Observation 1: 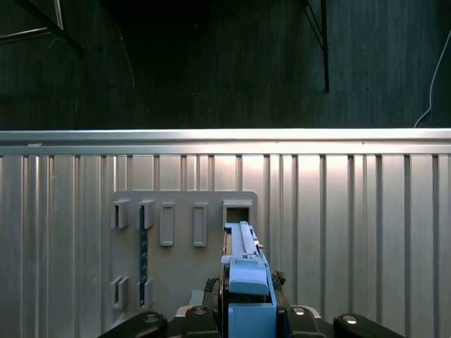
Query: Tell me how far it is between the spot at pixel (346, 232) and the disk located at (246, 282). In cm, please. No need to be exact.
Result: 31 centimeters
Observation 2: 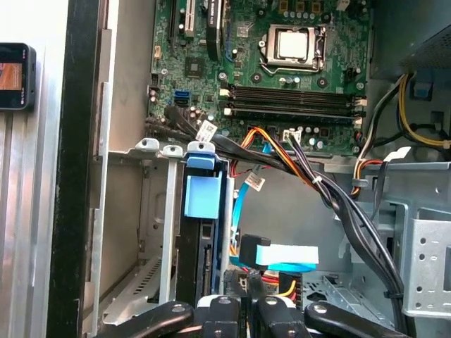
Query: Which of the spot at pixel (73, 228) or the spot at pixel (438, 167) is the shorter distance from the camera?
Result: Should be the spot at pixel (73, 228).
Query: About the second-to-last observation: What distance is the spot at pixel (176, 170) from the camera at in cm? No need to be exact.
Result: Roughly 40 centimeters from the viewpoint.
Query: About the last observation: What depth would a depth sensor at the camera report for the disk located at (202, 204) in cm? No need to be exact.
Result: About 18 centimeters.
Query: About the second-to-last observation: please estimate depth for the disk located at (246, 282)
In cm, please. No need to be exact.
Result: Estimated at 12 centimeters.
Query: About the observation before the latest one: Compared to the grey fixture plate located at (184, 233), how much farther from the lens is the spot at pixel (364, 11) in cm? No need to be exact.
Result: It's 78 centimeters farther away.
